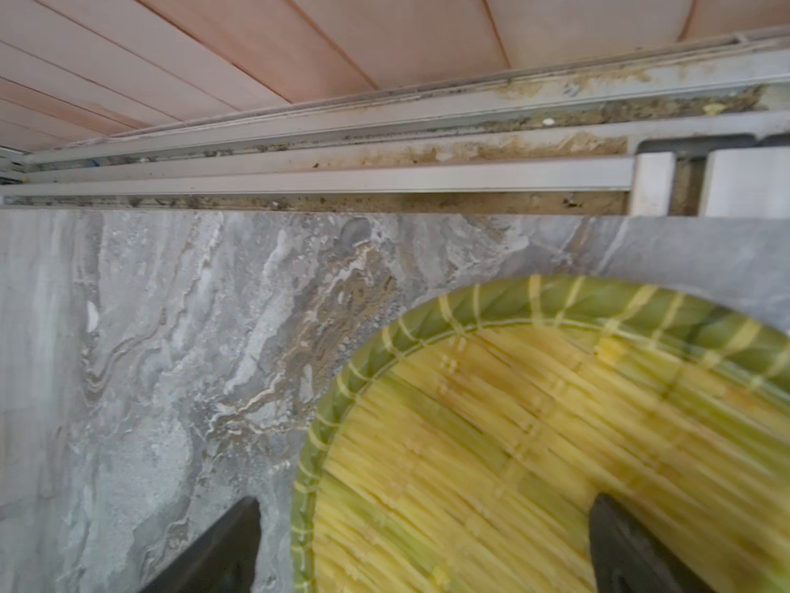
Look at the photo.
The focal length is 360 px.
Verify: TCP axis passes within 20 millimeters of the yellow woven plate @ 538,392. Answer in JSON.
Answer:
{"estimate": false}
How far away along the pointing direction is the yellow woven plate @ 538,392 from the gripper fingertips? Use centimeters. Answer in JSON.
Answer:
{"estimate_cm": 2.0}
